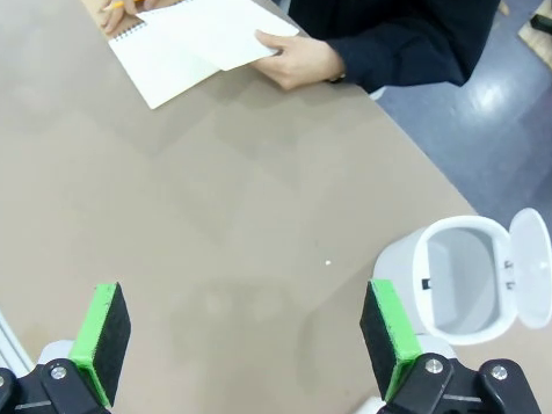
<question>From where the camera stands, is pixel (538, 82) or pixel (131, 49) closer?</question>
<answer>pixel (131, 49)</answer>
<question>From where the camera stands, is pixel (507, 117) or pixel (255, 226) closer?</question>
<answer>pixel (255, 226)</answer>
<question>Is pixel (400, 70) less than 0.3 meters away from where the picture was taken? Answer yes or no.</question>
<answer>no</answer>
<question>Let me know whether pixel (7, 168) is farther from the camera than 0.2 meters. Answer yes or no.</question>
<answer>yes</answer>
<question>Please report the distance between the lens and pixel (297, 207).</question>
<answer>roughly 0.542 meters</answer>
